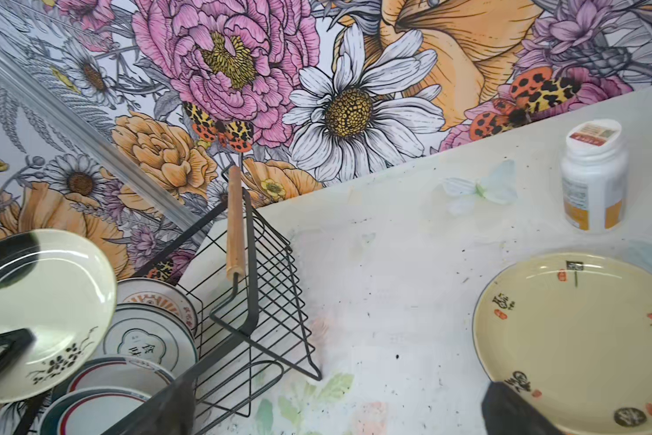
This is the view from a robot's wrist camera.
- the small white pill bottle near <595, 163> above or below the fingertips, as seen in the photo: above
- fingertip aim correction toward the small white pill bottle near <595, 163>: right by 232 millimeters, up by 20 millimeters
